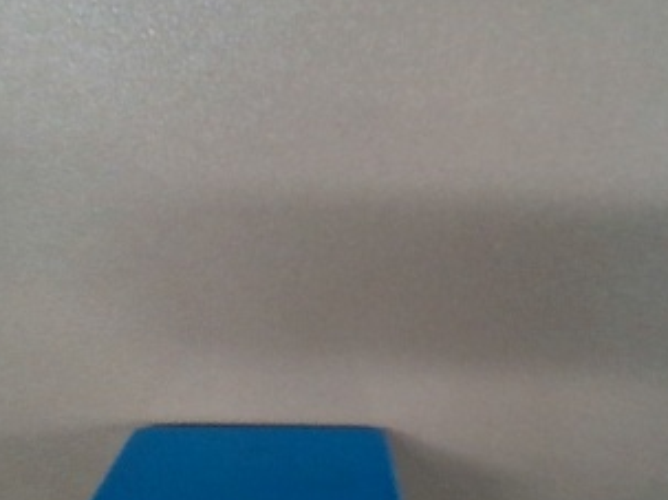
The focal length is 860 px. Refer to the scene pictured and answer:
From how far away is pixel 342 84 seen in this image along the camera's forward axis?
5.98 inches

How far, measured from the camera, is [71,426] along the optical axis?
16.3 centimetres

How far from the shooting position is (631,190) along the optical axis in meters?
0.15

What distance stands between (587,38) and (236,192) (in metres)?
0.07

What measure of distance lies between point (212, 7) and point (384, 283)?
0.06 metres

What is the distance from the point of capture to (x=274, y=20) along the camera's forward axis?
0.15m

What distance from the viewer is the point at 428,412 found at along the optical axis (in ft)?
0.53

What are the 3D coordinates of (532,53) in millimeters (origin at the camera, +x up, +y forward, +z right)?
(34, 150, 34)

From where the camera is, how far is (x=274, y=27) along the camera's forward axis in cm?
15.0

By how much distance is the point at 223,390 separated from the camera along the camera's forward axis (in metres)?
0.16

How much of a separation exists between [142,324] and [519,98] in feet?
0.26

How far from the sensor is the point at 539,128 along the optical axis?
0.500 ft

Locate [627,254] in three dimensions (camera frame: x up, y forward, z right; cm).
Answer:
(-0.1, 15.6, 5.3)

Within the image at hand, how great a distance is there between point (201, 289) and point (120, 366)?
2.2cm

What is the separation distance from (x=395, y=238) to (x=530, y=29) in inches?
1.69

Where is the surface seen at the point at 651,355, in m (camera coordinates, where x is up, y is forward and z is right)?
(-0.020, 0.159, 0.059)

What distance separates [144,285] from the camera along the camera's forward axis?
158 millimetres
